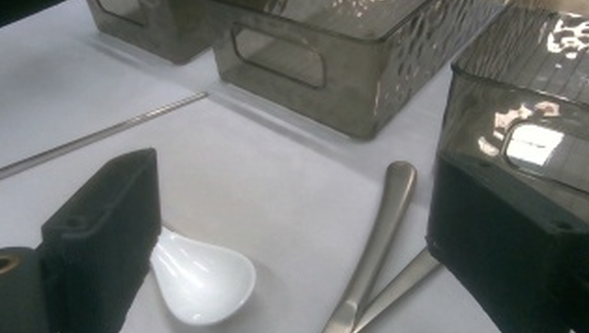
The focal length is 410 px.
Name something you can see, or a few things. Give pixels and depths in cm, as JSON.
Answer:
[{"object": "white spoon", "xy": [201, 279], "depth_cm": 21.4}, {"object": "knife handle", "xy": [374, 249], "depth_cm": 21.8}]

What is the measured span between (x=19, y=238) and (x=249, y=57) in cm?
19.8

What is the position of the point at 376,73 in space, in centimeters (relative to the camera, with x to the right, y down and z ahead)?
(4.8, -5.5, 24.2)

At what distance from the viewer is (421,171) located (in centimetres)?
26.3

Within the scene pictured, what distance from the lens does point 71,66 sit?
38.3cm

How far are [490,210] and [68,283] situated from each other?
77 millimetres

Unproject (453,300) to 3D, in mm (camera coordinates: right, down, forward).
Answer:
(74, 63, 202)

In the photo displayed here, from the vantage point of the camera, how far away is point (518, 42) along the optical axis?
1.004 feet

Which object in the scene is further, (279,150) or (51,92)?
(51,92)

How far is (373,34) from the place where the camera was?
383 mm

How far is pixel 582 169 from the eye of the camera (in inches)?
9.85

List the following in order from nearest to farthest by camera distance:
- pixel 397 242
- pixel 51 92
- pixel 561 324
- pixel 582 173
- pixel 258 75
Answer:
pixel 561 324, pixel 397 242, pixel 582 173, pixel 258 75, pixel 51 92

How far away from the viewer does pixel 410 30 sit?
0.252 meters

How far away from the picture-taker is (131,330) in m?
0.196

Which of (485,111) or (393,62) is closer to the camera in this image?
(485,111)

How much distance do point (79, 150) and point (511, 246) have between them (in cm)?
29.6

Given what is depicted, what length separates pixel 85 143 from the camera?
0.300m

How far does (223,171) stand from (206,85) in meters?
0.108
